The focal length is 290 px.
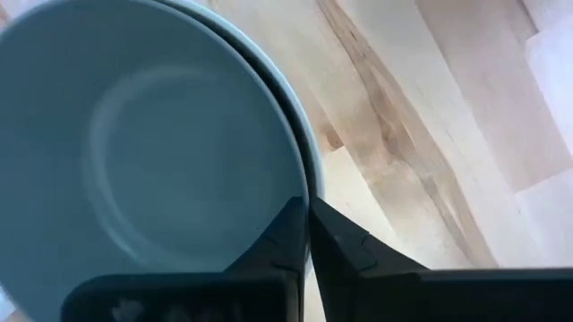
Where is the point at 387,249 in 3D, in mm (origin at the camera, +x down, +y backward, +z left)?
(21, -68, -24)

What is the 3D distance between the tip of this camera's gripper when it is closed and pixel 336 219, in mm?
25

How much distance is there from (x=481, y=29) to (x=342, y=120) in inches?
4.26

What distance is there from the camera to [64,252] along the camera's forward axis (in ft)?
0.493

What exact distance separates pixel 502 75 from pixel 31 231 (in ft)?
0.971

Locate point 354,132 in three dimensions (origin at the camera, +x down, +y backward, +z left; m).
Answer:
(-0.020, -0.217, -0.052)

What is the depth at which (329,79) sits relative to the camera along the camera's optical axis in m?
0.211

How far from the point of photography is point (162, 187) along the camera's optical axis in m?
0.161

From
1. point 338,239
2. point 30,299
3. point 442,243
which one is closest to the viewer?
point 338,239

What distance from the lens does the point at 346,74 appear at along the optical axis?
8.22 inches

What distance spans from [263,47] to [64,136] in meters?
0.137

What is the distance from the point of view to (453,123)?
20.7 cm

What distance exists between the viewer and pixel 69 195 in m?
0.156

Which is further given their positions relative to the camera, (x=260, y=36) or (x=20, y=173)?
(x=260, y=36)

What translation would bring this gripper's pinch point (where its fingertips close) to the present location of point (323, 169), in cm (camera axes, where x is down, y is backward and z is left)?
(-1.1, -11.7, -2.0)

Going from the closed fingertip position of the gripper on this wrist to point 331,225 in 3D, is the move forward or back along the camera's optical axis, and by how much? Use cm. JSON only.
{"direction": "back", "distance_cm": 2.8}

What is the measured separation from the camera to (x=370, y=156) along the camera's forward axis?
0.219 m

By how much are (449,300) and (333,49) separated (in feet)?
0.643

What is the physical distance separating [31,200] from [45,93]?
0.055 metres

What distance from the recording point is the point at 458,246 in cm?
22.6

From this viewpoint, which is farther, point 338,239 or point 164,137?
point 164,137

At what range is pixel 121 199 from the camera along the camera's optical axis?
0.543 feet

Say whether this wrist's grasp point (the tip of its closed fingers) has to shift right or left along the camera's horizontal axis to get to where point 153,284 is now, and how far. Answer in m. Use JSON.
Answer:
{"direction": "left", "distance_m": 0.026}

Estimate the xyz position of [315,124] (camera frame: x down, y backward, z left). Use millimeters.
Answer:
(-26, -219, -23)

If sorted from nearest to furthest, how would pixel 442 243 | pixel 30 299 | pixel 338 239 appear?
1. pixel 338 239
2. pixel 30 299
3. pixel 442 243

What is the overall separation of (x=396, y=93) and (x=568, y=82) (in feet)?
0.363

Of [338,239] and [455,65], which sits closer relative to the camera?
[338,239]
